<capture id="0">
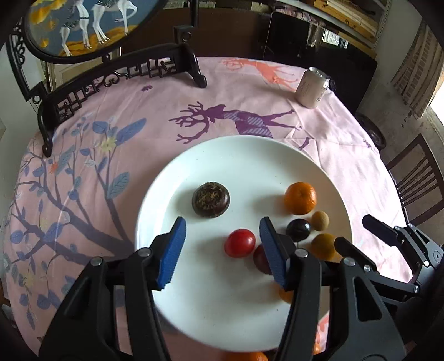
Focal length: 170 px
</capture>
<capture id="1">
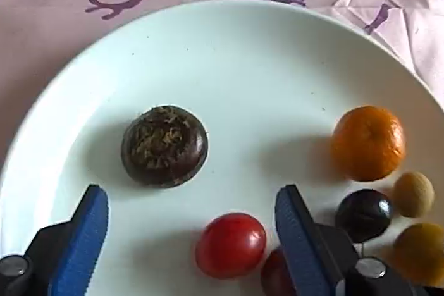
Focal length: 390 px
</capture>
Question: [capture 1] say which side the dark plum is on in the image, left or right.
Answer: right

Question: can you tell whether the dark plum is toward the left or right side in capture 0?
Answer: right

